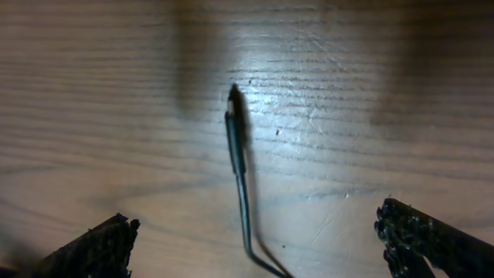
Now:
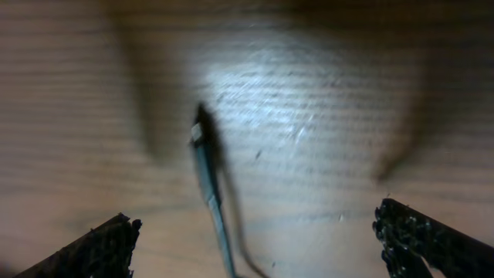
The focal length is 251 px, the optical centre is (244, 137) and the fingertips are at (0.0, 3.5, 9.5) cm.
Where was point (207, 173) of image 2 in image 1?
[234, 146]
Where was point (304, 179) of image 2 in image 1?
[315, 157]
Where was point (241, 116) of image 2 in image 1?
[265, 97]
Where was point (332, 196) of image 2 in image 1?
[339, 174]
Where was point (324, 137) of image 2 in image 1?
[333, 116]
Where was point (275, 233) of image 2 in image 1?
[287, 211]
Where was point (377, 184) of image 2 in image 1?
[378, 162]
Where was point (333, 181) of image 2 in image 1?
[340, 158]
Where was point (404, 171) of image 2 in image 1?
[399, 147]
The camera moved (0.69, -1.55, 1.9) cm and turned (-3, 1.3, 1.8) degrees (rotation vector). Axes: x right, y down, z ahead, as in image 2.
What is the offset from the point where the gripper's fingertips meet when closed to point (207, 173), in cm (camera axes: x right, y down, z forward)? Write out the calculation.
Match in image 1: (234, 146)
Lens distortion: small
Without the rotation = (234, 146) rotated by (3, -1.3, -1.8) degrees = (228, 133)
Parallax in y = 133 - 173 = -40 px
Pixels from centre = 133 - 137 = -4 px
Depth = (focal length · move down - pixels from centre · move ahead) / parallax = (251 · (-1.55) - (-4) · 1.9) / (-40) = (-389.05 - (-7.6)) / (-40) = -381.45 / (-40) = 9.5 cm
Right of the camera = (x - centre x) · depth / focal length = (207 - 244) · 9.5 / 251 = -1.4 cm
Down from the camera = (y - centre y) · depth / focal length = (173 - 137) · 9.5 / 251 = 1.4 cm
Offset = (right, down, depth) - fingertips = (-1.4, 1.4, 9.5) - (0.0, 3.5, 9.5) = (-1.4, -2.1, 0.0) cm
Would closing now pinch that exact spot? no
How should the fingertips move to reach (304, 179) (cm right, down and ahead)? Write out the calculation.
Match in image 1: (315, 157)
Lens distortion: small
Without the rotation = (315, 157) rotated by (3, -1.3, -1.8) degrees = (309, 142)
Parallax in y = 142 - 179 = -37 px
Pixels from centre = 142 - 137 = 5 px
Depth = (focal length · move down - pixels from centre · move ahead) / parallax = (251 · (-1.55) - 5 · 1.9) / (-37) = (-389.05 - 9.5) / (-37) = -398.55 / (-37) = 10.8 cm
Right of the camera = (x - centre x) · depth / focal length = (304 - 244) · 10.8 / 251 = 2.6 cm
Down from the camera = (y - centre y) · depth / focal length = (179 - 137) · 10.8 / 251 = 1.8 cm
Offset = (right, down, depth) - fingertips = (2.6, 1.8, 10.8) - (0.0, 3.5, 9.5) = (2.6, -1.7, 1.3) cm
Would closing now pinch that exact spot? no
